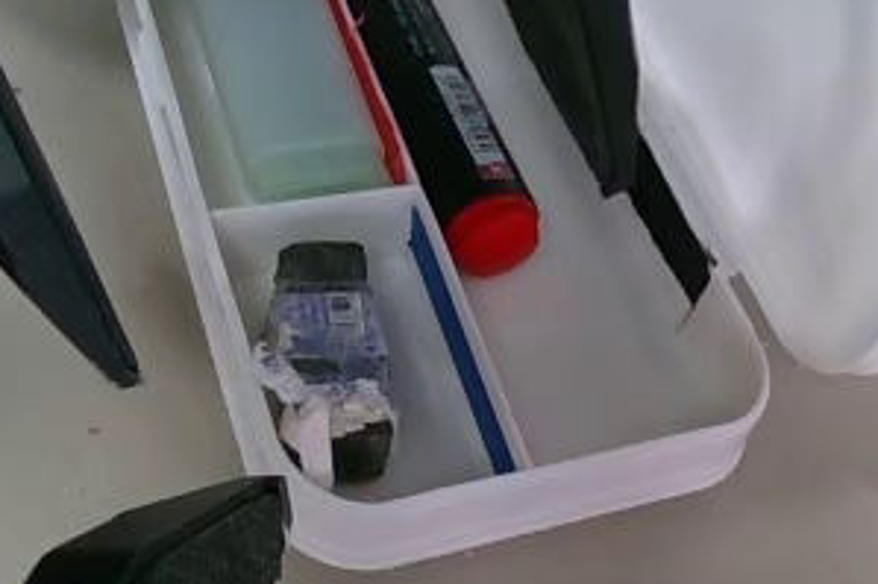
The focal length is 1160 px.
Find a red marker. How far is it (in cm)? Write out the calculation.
Pixel: (400, 33)
Opposite edges: (370, 61), (446, 30)
Size in pixels = √((446 - 370)² + (61 - 30)²) = 82 px
Physical size ≈ 1.6 cm
Depth = focal length · physical size / size in pixels = 1160 · 1.6 / 82 = 22.6 cm
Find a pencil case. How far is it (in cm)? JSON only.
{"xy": [547, 371], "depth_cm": 20.6}
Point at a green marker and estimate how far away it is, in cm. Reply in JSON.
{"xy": [268, 33], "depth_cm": 22.1}
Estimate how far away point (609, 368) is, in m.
0.21
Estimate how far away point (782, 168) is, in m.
0.21
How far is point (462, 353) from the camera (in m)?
0.20
